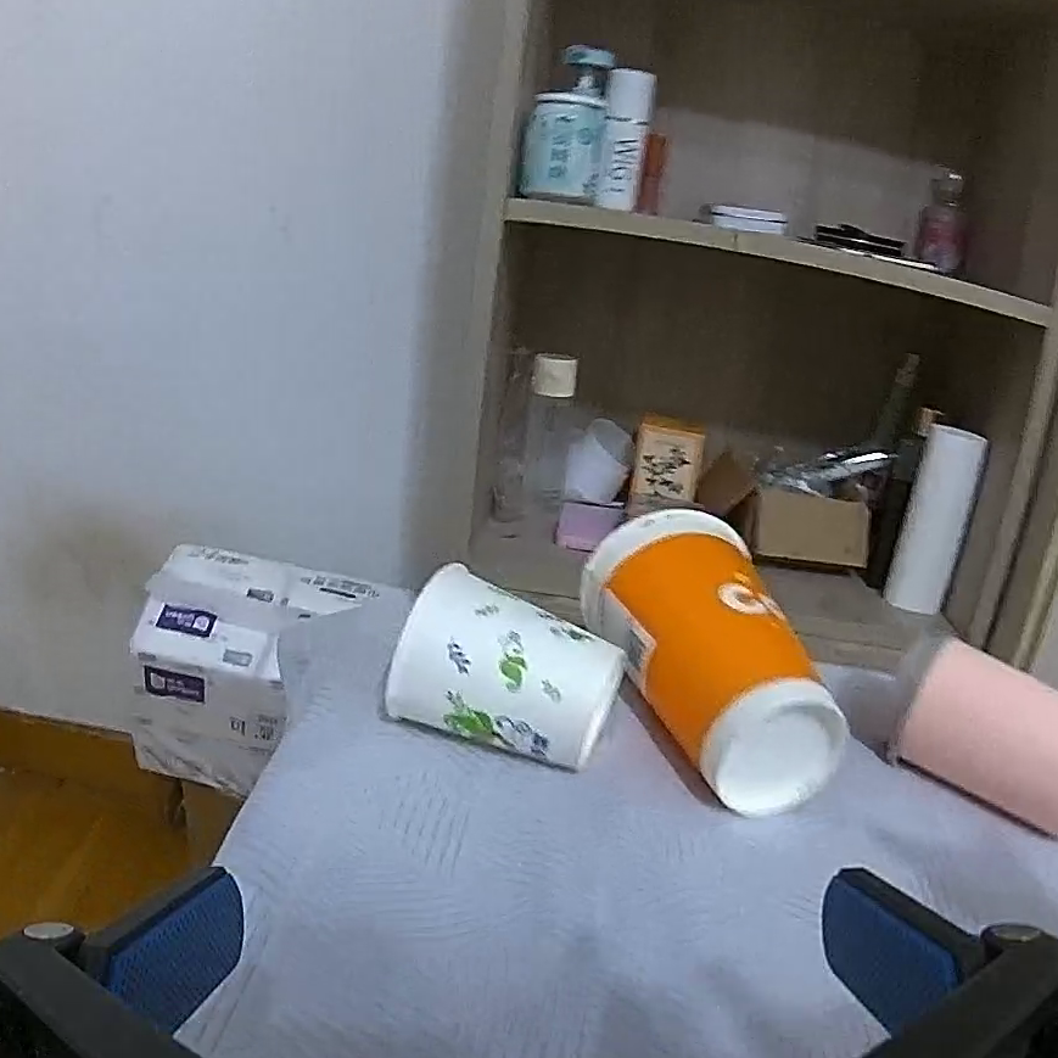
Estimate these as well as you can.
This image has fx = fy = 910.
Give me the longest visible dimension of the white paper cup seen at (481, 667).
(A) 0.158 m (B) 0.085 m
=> B
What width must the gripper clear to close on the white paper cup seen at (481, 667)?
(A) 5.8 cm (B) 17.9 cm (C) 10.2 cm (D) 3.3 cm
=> A
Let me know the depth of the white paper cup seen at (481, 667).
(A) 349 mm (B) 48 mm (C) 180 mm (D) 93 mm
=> A
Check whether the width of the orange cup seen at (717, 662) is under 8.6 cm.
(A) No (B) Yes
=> B
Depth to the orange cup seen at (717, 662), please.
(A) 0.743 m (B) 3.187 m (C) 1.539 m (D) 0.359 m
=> D
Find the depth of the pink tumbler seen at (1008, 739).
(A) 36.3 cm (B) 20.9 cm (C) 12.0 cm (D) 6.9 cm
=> A
